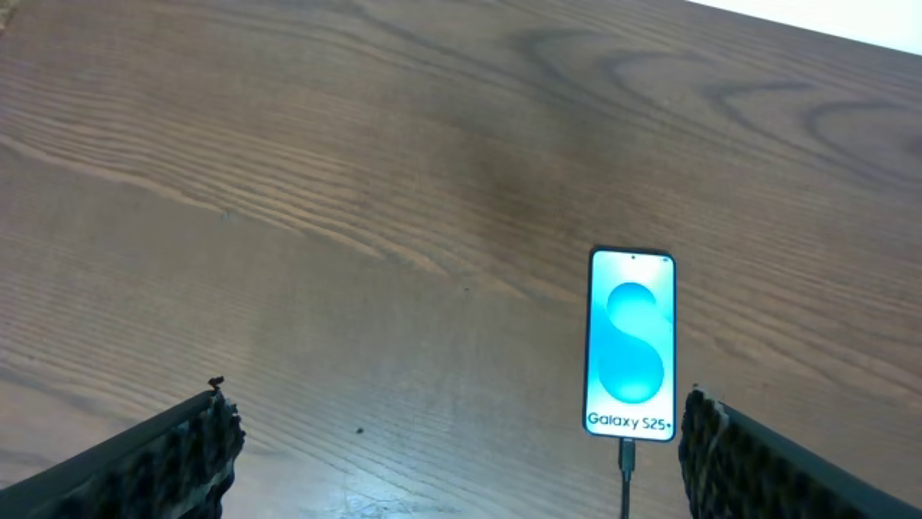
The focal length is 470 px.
The phone — how wide is it in reality?
Answer:
roughly 76 mm
Okay, and how long is the phone?
Answer:
roughly 159 mm
How far is the phone from me, looking through this camera?
Answer:
roughly 390 mm
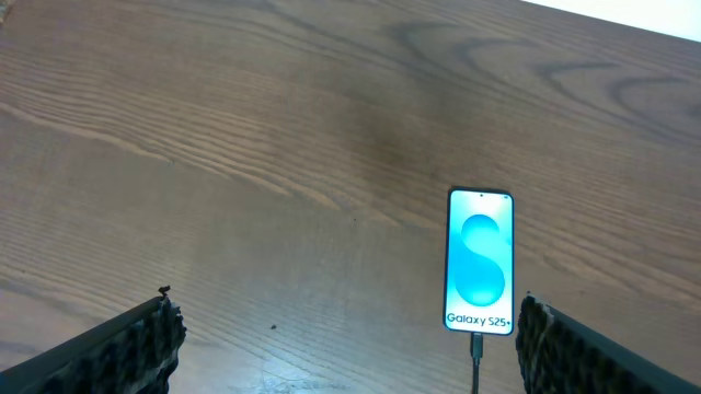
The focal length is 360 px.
How far is the phone from me, looking through this camera?
Answer:
roughly 388 mm
